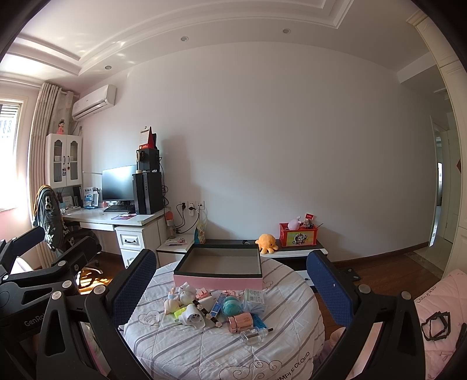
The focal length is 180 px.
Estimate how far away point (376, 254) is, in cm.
162.0
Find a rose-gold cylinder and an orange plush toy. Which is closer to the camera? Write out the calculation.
Rose-gold cylinder: pixel (239, 321), depth ≈ 33.4 cm
Orange plush toy: pixel (267, 243), depth ≈ 143.4 cm
Depths: 33.4 < 143.4
Closer to the camera: rose-gold cylinder
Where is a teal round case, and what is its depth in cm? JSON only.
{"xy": [232, 304], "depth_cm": 37.7}
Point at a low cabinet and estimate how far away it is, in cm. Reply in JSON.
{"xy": [292, 251], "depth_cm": 140.7}
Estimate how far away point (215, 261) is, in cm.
69.6
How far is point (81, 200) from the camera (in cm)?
190.3
